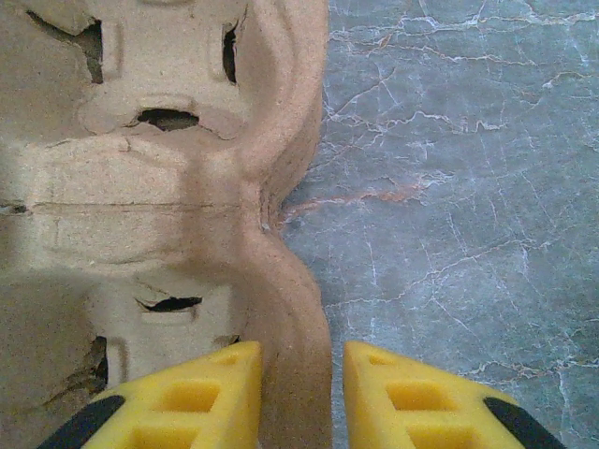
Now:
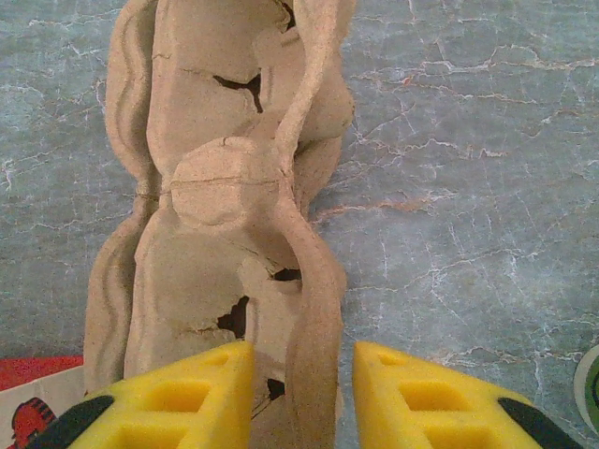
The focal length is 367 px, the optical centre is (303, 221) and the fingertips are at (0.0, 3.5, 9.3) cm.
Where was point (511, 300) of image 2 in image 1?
[525, 301]
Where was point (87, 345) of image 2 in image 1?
out of view
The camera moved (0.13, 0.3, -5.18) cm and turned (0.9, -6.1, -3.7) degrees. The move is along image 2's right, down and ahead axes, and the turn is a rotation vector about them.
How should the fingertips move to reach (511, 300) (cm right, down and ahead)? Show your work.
Match in image 1: (525, 301)
Lens distortion: small
Corrected for the turn = (525, 301) rotated by (-0.9, 6.1, 3.7) degrees = (577, 330)
Disparity in x = 577 - 511 = 66 px
Pixels from centre = 577 - 303 = 274 px
Depth = (focal length * move right - pixels from centre * move ahead) / disparity = (367 * 0.13 - 274 * (-5.18)) / 66 = (47.71 - (-1419.32)) / 66 = 1467.03 / 66 = 22.2 cm
Right of the camera ~ 12.7 cm
Down from the camera ~ 4.9 cm
Offset = (right, down, depth) - fingertips = (12.7, 4.9, 22.2) - (0.0, 3.5, 9.3) = (12.7, 1.4, 12.9) cm
Between the fingers? no
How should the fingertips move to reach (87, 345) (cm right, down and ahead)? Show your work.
Match in image 1: out of view, so can't triangulate
Estimated depth ~ 14.8 cm
Right of the camera = (x - centre x) * depth / focal length = (87 - 303) * 14.8 / 367 = -8.7 cm
Down from the camera = (y - centre y) * depth / focal length = (345 - 221) * 14.8 / 367 = 5.0 cm
Offset = (right, down, depth) - fingertips = (-8.7, 5.0, 14.8) - (0.0, 3.5, 9.3) = (-8.7, 1.5, 5.5) cm
Between the fingers? no
